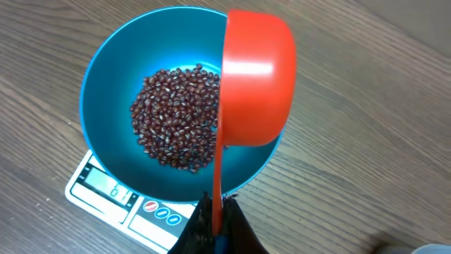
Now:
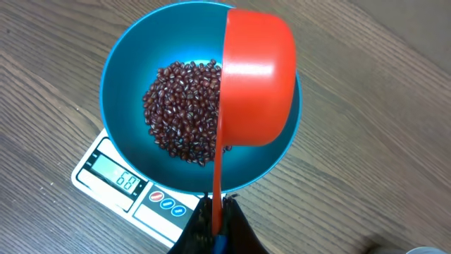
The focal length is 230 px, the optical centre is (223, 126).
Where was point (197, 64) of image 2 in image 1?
[183, 70]
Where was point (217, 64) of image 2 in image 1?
[203, 68]
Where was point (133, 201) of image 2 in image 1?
[128, 212]
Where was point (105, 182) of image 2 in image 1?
[98, 194]
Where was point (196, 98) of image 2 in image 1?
[183, 104]
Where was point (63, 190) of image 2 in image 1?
[58, 205]
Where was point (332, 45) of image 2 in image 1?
[324, 39]
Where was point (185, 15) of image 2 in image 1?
[164, 22]
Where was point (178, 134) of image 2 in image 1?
[167, 142]
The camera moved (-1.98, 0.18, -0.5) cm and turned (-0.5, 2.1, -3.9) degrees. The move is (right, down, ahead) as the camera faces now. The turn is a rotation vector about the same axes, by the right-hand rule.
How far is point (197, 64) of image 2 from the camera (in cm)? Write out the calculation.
Match in image 1: (183, 70)
Lens distortion: small
Without the rotation = (183, 70) rotated by (0.5, -2.1, 3.9) degrees = (178, 65)
Shift in x = 178 - 197 = -19 px
Pixels from centre = 178 - 223 = -45 px
Depth = (focal length * move right - pixels from centre * move ahead) / shift = (230 * (-1.98) - (-45) * (-0.5)) / (-19) = (-455.4 - 22.5) / (-19) = -477.9 / (-19) = 25.2 cm
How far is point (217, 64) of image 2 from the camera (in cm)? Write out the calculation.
Match in image 1: (203, 68)
Lens distortion: small
Without the rotation = (203, 68) rotated by (0.5, -2.1, 3.9) degrees = (199, 64)
Shift in x = 199 - 217 = -18 px
Pixels from centre = 199 - 223 = -24 px
Depth = (focal length * move right - pixels from centre * move ahead) / shift = (230 * (-1.98) - (-24) * (-0.5)) / (-18) = (-455.4 - 12) / (-18) = -467.4 / (-18) = 26.0 cm
